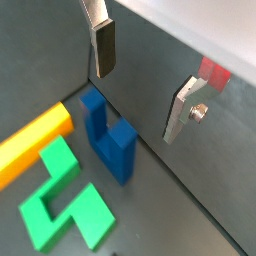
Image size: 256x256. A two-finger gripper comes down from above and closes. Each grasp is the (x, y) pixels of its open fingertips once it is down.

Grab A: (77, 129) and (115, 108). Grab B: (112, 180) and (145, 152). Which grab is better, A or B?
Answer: A

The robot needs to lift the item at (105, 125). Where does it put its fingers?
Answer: [[79, 136], [118, 113]]

